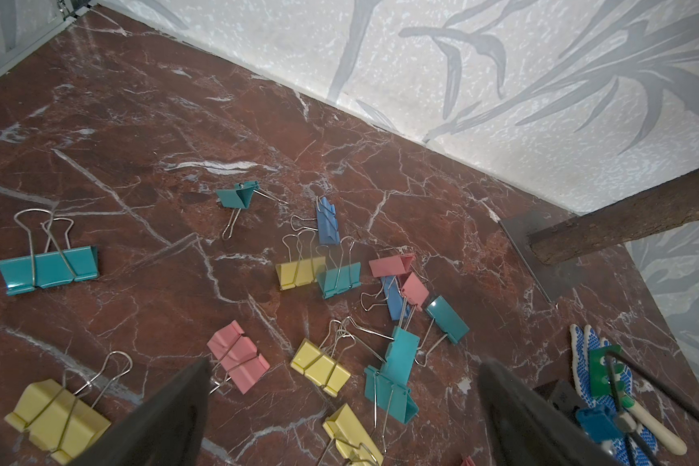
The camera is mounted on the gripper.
The yellow clip at pixel (312, 363), when compared with the teal binder clip at pixel (445, 316) in the photo, sits on the left.
The way the yellow clip at pixel (312, 363) must go, vertically in the frame, to land at the pink clip at pixel (396, 265) is up.
